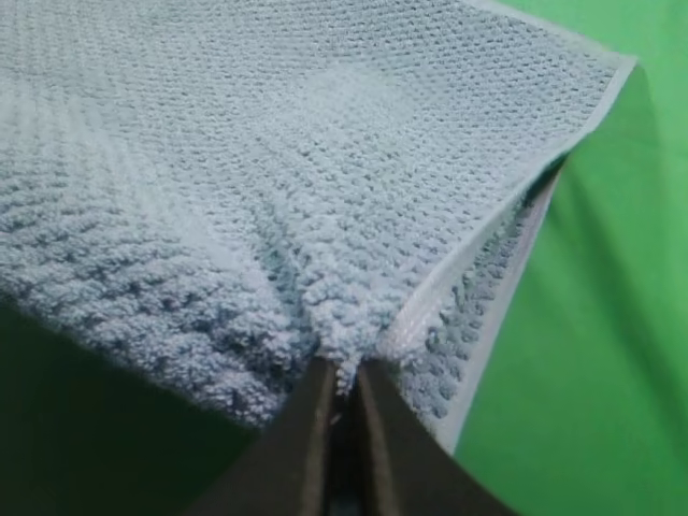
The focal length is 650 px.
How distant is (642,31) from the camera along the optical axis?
376 mm

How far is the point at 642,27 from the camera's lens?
377 millimetres

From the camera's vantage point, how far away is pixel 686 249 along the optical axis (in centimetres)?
31.3

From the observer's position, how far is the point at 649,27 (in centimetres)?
37.7
